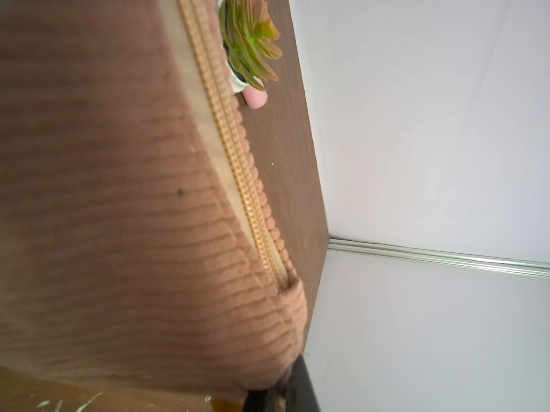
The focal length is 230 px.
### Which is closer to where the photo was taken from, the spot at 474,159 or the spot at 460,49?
the spot at 460,49

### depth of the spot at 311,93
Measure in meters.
0.493 m

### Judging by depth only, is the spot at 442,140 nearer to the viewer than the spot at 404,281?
yes

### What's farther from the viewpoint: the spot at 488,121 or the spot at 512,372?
the spot at 512,372

